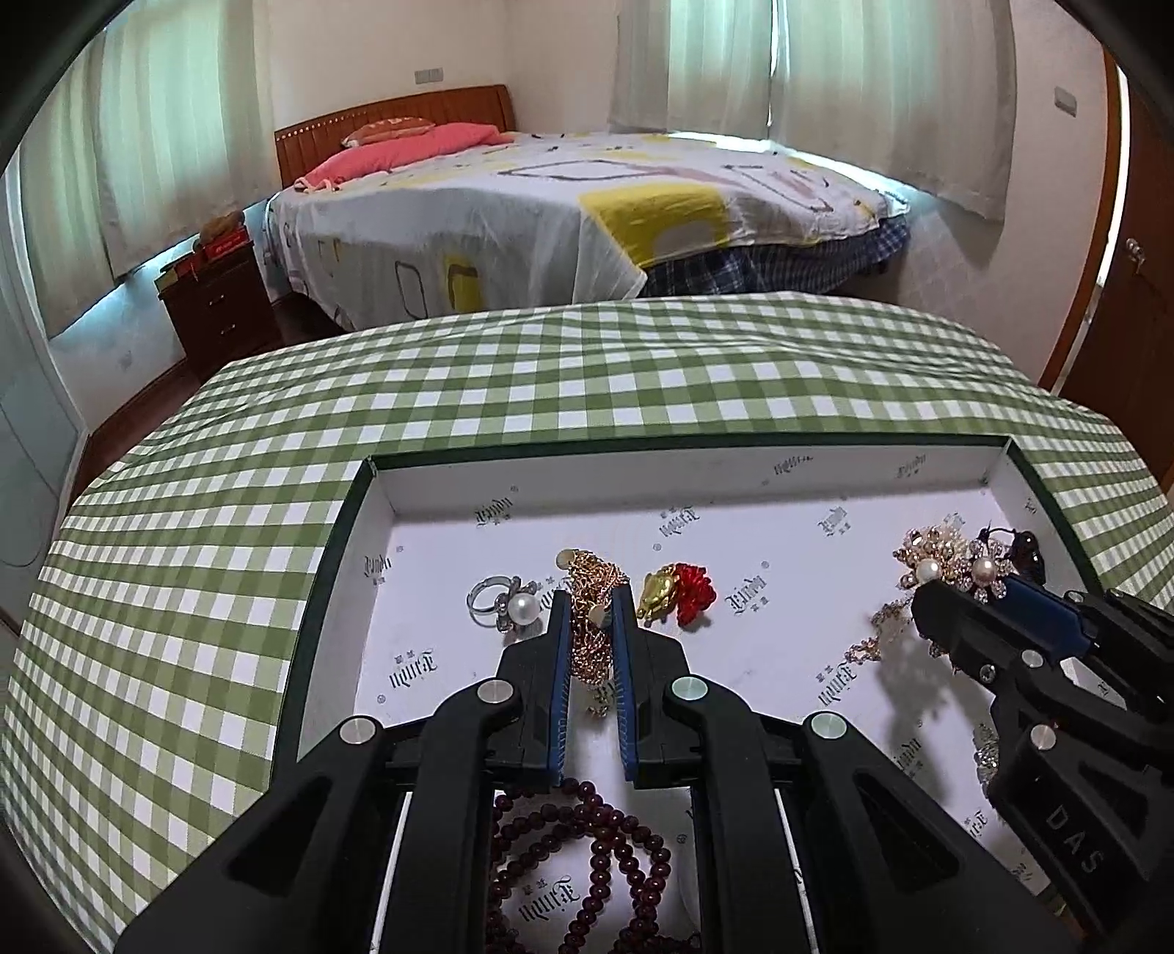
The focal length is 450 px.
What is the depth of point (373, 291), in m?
0.776
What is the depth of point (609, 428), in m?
0.231
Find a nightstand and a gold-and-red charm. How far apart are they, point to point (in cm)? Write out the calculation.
Nightstand: at (234, 332), depth ≈ 135.6 cm
Gold-and-red charm: at (682, 588), depth ≈ 15.2 cm
Difference across the image ≈ 169.0 cm
Depth difference = 135.6 - 15.2 = 120.4 cm
Distance = √(difference across the image² + depth difference²) = √(169.0² + 120.4²) = 207.5 cm
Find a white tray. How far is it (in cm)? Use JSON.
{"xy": [797, 531], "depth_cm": 17.8}
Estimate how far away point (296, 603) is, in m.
0.161
